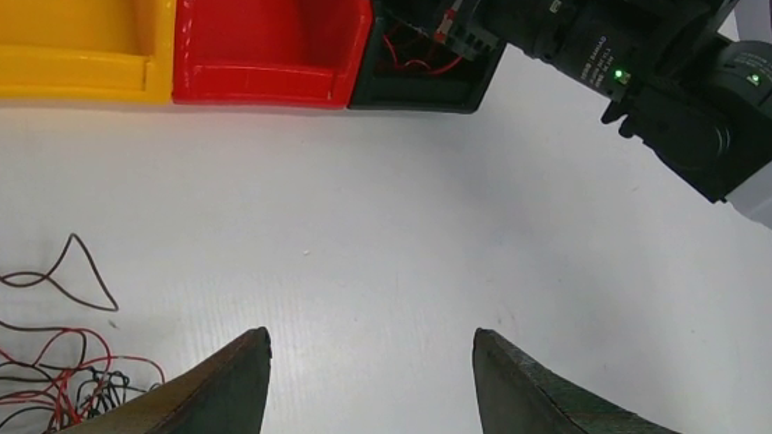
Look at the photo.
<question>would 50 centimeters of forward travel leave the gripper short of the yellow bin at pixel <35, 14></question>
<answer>no</answer>
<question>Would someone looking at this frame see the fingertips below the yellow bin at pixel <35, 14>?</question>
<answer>yes</answer>
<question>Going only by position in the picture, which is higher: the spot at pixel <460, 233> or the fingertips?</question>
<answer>the spot at pixel <460, 233></answer>
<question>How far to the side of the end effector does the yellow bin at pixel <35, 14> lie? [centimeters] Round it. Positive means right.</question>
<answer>-20</answer>
